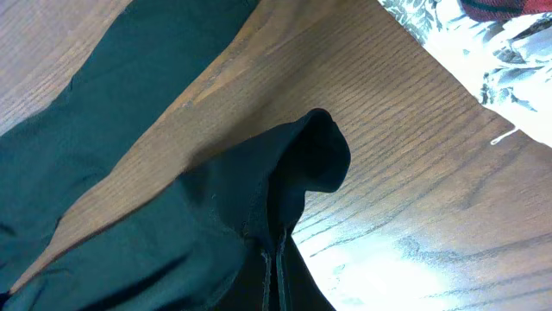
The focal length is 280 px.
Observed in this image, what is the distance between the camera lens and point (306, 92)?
0.736 feet

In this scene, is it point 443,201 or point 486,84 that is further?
point 443,201

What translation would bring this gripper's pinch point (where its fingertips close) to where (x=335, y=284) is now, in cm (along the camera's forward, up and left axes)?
(13.6, -7.3, -5.2)

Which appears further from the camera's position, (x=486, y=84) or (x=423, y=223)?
(x=423, y=223)

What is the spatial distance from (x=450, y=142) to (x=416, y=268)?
100 millimetres

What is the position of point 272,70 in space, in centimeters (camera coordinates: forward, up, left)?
(22.9, 6.8, 0.1)

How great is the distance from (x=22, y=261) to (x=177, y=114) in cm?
25.2

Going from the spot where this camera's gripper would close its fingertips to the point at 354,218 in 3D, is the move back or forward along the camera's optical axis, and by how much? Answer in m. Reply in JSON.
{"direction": "forward", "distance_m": 0.128}

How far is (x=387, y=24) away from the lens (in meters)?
0.21

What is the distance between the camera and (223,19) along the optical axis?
0.766 ft

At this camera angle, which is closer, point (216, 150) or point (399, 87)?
point (399, 87)

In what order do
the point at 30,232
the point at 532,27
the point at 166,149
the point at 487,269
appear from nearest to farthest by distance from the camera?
the point at 532,27
the point at 487,269
the point at 166,149
the point at 30,232

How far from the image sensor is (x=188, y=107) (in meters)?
0.25

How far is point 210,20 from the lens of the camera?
0.774 feet

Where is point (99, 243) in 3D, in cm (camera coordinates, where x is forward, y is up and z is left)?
(28.0, -9.0, 17.6)

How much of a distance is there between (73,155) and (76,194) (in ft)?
0.14

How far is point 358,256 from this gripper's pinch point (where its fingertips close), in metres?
0.15

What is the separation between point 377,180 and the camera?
8.54 inches

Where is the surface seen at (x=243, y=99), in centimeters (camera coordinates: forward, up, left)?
(23.7, 4.6, 2.5)

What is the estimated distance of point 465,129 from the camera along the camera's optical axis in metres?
0.20

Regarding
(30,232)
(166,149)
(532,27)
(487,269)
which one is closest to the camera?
(532,27)

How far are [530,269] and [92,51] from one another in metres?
0.40

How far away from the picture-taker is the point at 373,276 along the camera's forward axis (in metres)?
0.22

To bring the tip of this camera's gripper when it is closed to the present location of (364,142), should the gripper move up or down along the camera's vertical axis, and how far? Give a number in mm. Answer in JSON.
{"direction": "up", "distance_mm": 43}

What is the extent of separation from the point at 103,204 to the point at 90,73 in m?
0.13

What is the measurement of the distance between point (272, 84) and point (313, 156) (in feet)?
0.25

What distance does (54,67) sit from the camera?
0.28 meters
